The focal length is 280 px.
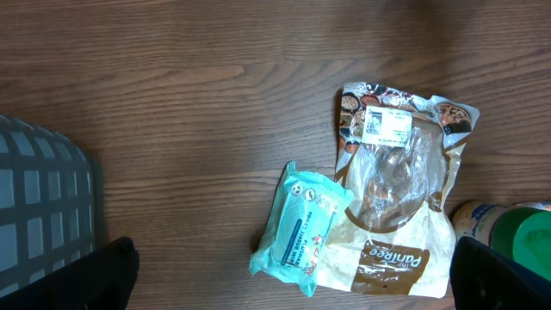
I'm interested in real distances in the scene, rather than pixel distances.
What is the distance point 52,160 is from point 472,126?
0.404 meters

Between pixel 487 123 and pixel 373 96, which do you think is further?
pixel 487 123

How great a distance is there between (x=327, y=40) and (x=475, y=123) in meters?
0.202

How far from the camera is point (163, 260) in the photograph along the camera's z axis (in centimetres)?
30.9

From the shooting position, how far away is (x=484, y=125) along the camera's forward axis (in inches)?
12.98

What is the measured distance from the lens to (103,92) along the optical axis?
1.035 feet

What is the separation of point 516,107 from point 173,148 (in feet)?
1.341

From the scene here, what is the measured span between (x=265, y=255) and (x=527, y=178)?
0.321 meters

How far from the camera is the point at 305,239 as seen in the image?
0.934 feet

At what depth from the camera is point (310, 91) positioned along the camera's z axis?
1.063 feet

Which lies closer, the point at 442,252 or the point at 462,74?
the point at 442,252

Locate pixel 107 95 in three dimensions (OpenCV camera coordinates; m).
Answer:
(-0.193, -0.069, 0.315)

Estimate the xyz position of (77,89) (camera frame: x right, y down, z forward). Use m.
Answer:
(-0.226, -0.075, 0.314)

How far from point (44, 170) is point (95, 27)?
7.86 inches

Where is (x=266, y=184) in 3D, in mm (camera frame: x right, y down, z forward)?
(-11, 32, 317)

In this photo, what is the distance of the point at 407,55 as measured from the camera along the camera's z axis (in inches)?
13.01

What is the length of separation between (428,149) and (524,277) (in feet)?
0.845

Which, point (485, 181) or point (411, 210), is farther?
point (485, 181)

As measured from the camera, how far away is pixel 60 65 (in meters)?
0.315

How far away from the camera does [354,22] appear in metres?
0.330

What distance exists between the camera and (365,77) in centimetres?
32.7
